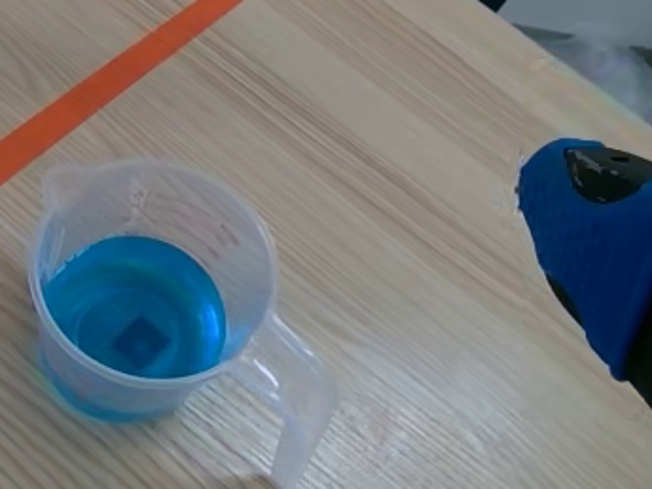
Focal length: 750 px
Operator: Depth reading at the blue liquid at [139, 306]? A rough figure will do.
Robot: ~336 mm.
